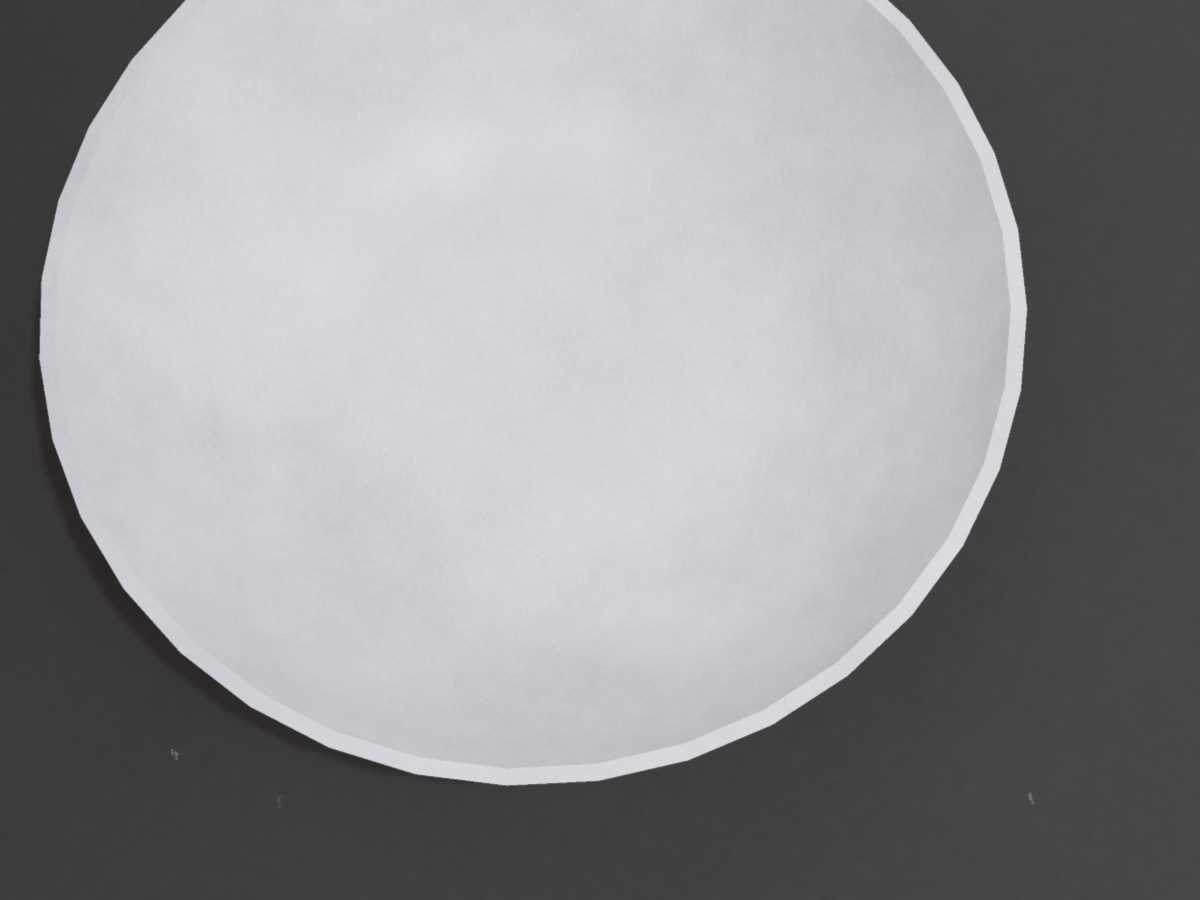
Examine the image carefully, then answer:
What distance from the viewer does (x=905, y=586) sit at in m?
0.415

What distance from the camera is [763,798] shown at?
1.467 ft

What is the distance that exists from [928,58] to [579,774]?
156 mm

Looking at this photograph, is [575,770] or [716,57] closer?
[575,770]

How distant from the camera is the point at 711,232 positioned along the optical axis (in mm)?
479

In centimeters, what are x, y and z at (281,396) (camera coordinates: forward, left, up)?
(46.7, 6.5, 1.1)

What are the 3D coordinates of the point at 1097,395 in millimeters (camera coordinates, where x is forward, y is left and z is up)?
(472, -103, 11)

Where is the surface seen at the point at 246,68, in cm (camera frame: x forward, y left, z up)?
(46.4, 7.2, 7.8)

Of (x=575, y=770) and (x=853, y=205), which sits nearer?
(x=575, y=770)

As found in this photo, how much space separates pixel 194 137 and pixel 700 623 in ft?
0.463

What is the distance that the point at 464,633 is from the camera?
1.469 feet

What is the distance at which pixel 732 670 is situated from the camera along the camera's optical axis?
428mm

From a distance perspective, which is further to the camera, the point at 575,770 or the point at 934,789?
the point at 934,789

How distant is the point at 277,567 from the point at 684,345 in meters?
0.096

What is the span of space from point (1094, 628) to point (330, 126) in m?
0.187

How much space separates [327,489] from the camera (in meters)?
0.462

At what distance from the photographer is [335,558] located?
453 millimetres

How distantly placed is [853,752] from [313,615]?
4.30 inches

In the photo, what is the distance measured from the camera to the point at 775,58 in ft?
1.536

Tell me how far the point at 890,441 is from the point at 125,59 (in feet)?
0.618

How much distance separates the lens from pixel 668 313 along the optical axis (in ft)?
1.555
